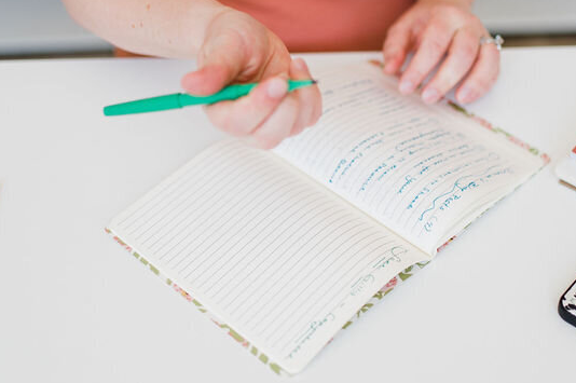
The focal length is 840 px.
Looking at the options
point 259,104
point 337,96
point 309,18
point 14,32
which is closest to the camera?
point 259,104

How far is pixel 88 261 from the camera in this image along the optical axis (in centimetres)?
68

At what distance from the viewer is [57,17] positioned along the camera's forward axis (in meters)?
1.89

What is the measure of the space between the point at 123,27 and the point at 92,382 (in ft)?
1.23

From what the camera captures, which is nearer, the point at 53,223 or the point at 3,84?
the point at 53,223

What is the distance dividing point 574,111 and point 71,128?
1.57 feet

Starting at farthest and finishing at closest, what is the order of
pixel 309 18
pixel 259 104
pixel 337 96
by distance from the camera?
pixel 309 18
pixel 337 96
pixel 259 104

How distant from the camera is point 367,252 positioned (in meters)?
0.66

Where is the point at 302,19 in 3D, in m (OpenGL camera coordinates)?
(0.02, 0.21, -1.00)

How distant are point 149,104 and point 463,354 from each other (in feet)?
0.99

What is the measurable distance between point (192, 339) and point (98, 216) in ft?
0.51

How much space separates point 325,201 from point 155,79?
0.24 metres

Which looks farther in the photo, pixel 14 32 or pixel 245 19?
pixel 14 32

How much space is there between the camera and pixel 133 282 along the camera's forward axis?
2.19ft

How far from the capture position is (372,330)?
62 cm

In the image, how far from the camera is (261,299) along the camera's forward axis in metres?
0.64

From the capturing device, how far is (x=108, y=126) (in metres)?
0.80

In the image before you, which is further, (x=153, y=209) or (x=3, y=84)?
(x=3, y=84)

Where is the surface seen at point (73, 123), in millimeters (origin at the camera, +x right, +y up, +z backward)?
(-200, 65, -806)

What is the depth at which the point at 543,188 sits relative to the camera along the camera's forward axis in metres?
0.72

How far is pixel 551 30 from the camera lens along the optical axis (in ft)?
6.40

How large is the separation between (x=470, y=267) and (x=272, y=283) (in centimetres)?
16

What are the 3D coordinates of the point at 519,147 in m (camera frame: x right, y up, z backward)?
(0.21, 0.04, -0.76)
